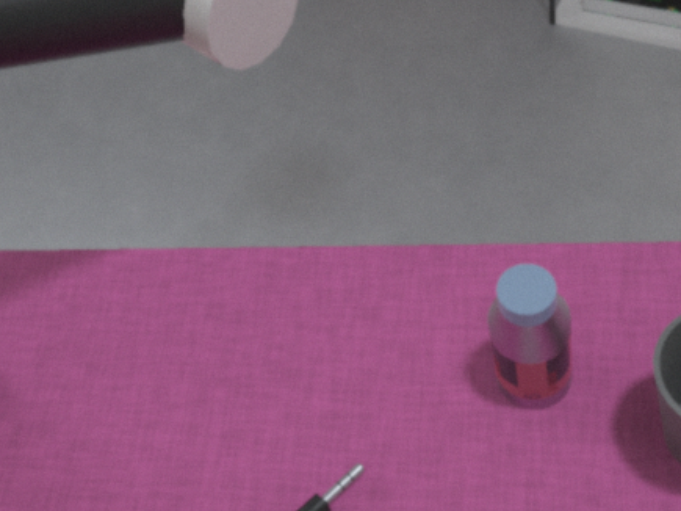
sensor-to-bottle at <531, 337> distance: 51.3 cm
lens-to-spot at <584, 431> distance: 56.6 cm
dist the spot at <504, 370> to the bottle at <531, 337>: 4.4 cm
